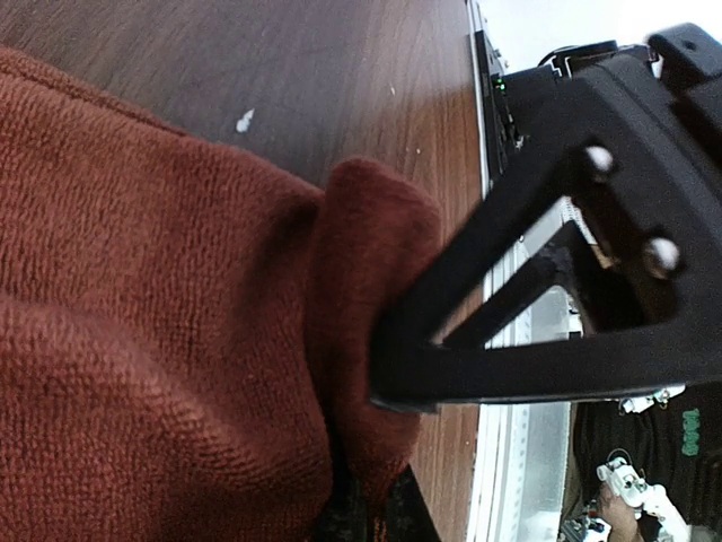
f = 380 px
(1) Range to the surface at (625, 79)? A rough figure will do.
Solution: 61 millimetres.
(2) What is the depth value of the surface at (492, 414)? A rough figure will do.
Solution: 227 millimetres.
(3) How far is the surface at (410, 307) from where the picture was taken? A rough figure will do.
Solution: 82 millimetres.
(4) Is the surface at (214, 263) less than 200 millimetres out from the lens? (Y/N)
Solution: Y.
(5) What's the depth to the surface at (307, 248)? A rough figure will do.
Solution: 90 millimetres.
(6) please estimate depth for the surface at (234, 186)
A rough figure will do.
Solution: 73 millimetres.
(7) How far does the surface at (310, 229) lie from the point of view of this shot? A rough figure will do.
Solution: 91 millimetres.
